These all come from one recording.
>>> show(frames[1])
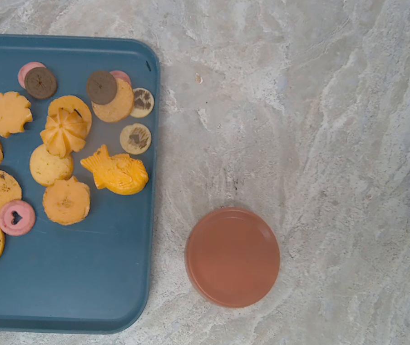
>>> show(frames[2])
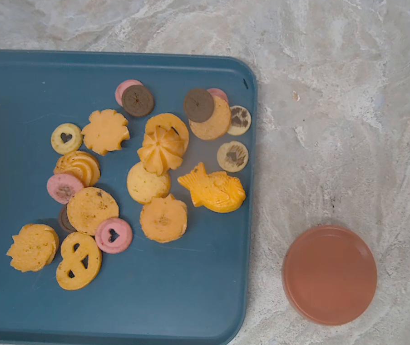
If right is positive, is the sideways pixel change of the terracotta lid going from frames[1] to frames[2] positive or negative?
positive

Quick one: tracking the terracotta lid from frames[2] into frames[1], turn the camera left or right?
left

